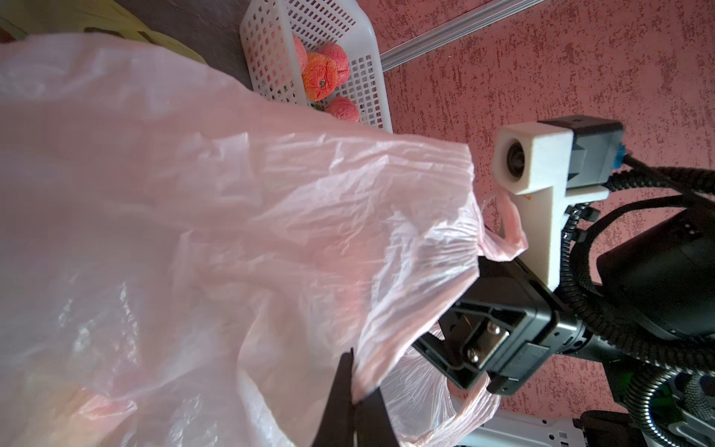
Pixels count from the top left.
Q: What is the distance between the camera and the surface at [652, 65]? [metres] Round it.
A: 0.50 metres
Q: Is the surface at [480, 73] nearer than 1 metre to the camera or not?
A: yes
